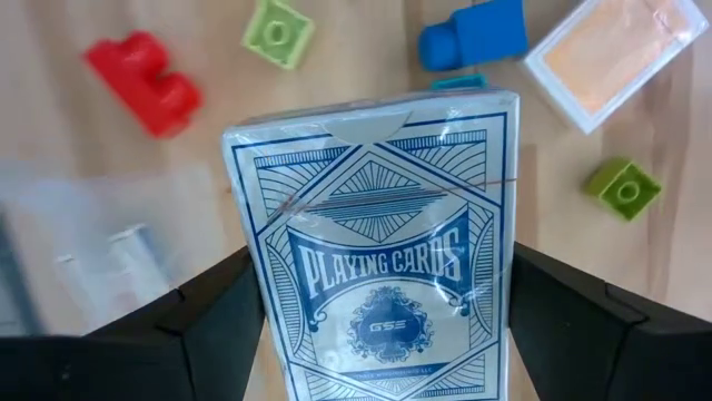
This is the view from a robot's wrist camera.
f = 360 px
Suppose the blue plastic block near (481,37) is moved to where the blue playing-card pack now sits. Which way does it go in the image, left or right?
a. left b. right
-> a. left
Using a heat-style depth colormap where near is light and far is dark, would the blue playing-card pack or the blue plastic block near (481,37) be the darker patch? Pick the blue playing-card pack or the blue plastic block near (481,37).
a. the blue playing-card pack b. the blue plastic block
-> b. the blue plastic block
Which way should the gripper drift, left or right, to steer clear of the blue plastic block near (481,37)?
a. right b. left
-> b. left
Working right-to-left across the frame, which of the blue playing-card pack and the lime-green plastic block near (621,185) gets handled last, the blue playing-card pack or the lime-green plastic block near (621,185)?
a. the lime-green plastic block b. the blue playing-card pack
-> b. the blue playing-card pack
Swinging the camera right or left would put the lime-green plastic block near (621,185) closer to the centre of view. Which is it?
a. right b. left
-> a. right
